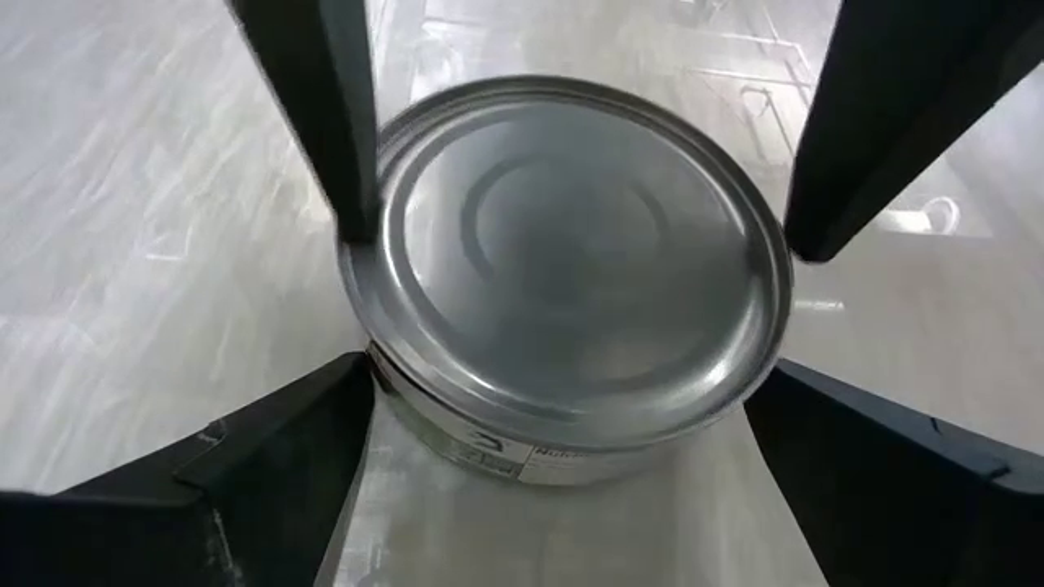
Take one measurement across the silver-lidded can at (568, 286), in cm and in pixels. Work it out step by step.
Physical span ≈ 7.4 cm
Opposite edges: (381, 221), (774, 358)
Span in the image = √((774 − 381)² + (358 − 221)²) = 416 px
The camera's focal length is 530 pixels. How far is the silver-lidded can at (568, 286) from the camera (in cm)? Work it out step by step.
Depth = focal length × physical span / span in the image = 530 × 7.4 / 416 = 9.4 cm
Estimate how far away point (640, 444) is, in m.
0.083
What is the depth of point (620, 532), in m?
0.109
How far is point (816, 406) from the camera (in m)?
0.085
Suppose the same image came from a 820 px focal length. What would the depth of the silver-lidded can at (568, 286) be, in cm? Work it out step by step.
Depth = focal length × physical span / span in the image = 820 × 7.4 / 416 = 14.6 cm
